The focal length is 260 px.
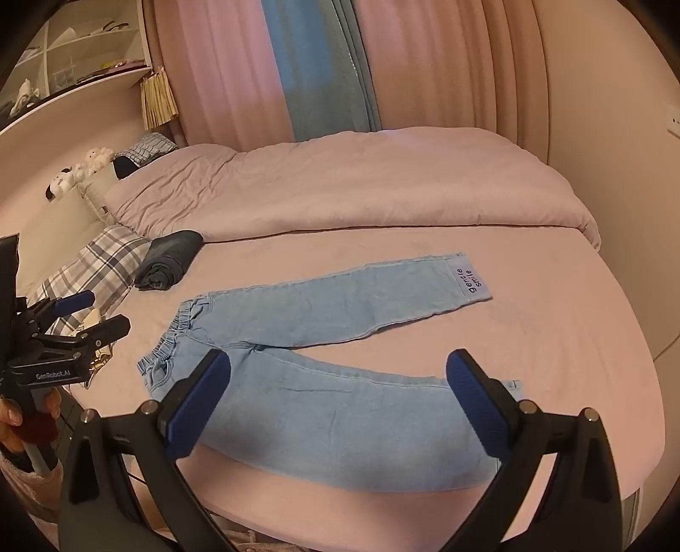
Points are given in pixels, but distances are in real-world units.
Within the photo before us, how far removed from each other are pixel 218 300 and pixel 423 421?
0.50 m

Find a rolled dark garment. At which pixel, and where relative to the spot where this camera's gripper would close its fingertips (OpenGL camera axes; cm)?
(170, 259), offset (-51.0, 7.8, -53.2)

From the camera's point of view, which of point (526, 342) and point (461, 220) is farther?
point (461, 220)

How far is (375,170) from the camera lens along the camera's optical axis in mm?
784

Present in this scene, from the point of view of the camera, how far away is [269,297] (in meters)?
0.55

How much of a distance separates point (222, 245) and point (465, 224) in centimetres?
71.1

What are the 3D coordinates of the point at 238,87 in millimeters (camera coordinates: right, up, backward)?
(-570, 1020, -1097)

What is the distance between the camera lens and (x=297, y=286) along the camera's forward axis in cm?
56.5

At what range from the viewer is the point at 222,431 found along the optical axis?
331 mm

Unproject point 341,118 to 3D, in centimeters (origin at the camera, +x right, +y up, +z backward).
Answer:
(-0.6, 78.5, -117.2)

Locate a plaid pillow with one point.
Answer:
(96, 266)

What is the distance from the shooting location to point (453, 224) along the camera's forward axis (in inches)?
24.50

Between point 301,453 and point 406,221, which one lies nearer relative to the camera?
point 301,453

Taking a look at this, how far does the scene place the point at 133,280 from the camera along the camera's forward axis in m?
0.74

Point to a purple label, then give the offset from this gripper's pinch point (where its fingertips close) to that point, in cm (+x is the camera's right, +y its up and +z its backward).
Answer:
(470, 278), offset (25.6, 2.6, -36.0)

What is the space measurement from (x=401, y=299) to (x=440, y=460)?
29.6 centimetres

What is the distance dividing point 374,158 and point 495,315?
68.6 centimetres

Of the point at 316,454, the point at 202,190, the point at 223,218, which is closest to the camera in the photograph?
the point at 316,454

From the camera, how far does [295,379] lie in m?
0.39

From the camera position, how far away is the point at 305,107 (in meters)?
1.16
